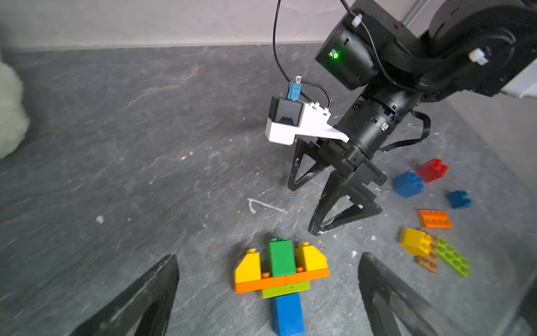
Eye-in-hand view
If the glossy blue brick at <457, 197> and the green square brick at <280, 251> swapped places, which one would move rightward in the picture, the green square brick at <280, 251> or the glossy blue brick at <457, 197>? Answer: the green square brick
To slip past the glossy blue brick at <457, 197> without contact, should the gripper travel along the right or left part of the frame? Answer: left
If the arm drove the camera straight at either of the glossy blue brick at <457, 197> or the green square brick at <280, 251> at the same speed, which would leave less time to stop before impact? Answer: the green square brick
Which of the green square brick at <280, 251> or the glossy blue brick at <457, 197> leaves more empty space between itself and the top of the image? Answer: the green square brick
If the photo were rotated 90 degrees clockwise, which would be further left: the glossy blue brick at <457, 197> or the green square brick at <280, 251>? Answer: the green square brick
